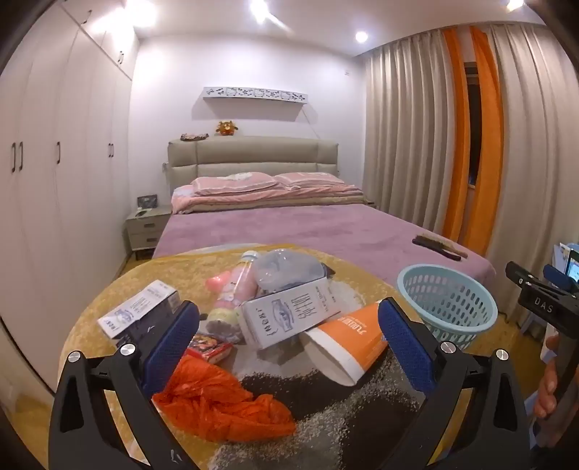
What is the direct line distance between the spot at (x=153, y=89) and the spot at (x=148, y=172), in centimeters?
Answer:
97.3 centimeters
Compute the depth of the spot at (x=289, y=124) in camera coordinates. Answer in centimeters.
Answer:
238.7 centimeters
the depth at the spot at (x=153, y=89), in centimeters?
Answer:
167.7 centimeters
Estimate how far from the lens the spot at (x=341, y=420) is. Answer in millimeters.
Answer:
174 millimeters
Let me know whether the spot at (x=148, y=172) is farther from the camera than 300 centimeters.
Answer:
No
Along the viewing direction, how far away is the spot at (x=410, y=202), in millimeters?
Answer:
2129 millimeters
